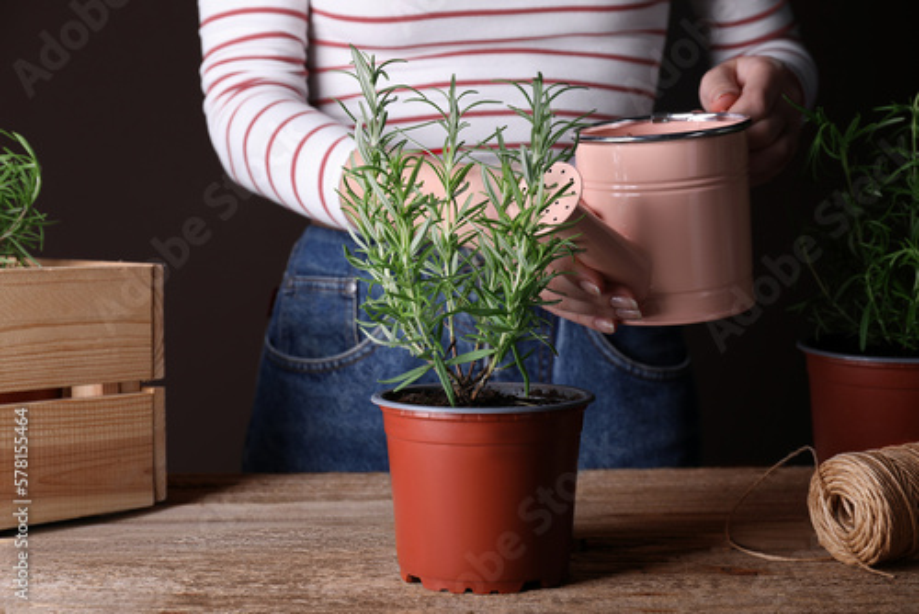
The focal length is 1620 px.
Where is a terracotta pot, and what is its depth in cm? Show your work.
Pixel: (484, 491)
Opposite edges: (412, 579), (568, 388)
Size in pixels = √((568 − 412)² + (579 − 388)²) = 247 px
Real size ≈ 15.0 cm
Depth = focal length × real size / size in pixels = 1620 × 15.0 / 247 = 98.4 cm
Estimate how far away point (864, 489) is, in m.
1.02
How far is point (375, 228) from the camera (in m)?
1.00
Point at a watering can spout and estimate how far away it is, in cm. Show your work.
Pixel: (596, 236)
Opposite edges: (546, 173), (646, 295)
Size in pixels = √((646 − 546)² + (295 − 173)²) = 158 px
Real size ≈ 10.0 cm
Depth = focal length × real size / size in pixels = 1620 × 10.0 / 158 = 102.5 cm
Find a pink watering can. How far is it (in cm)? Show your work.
Pixel: (666, 212)
Opposite edges: (622, 120), (717, 318)
Size in pixels = √((717 − 622)² + (318 − 120)²) = 220 px
Real size ≈ 14.4 cm
Depth = focal length × real size / size in pixels = 1620 × 14.4 / 220 = 106.0 cm
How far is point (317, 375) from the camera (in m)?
1.54
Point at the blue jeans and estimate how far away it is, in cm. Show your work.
Pixel: (353, 370)
Opposite edges: (261, 363), (692, 399)
Size in pixels = √((692 − 261)² + (399 − 363)²) = 433 px
Real size ≈ 41.1 cm
Depth = focal length × real size / size in pixels = 1620 × 41.1 / 433 = 153.8 cm
